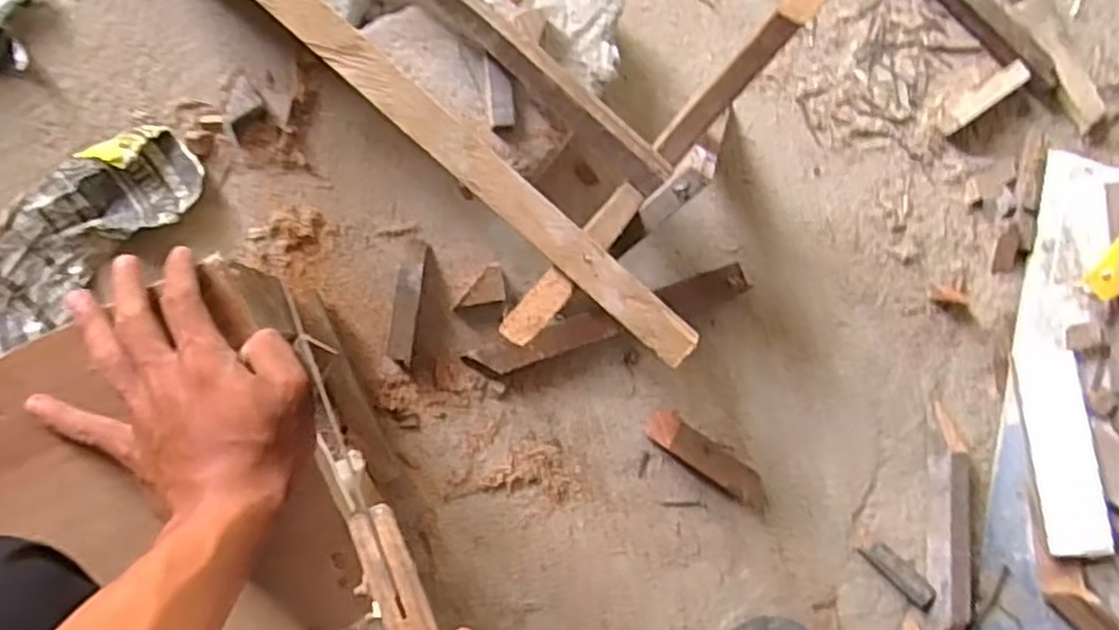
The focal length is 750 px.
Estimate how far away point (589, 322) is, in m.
0.660
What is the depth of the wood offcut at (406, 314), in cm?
64.6
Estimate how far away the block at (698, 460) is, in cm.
67.4
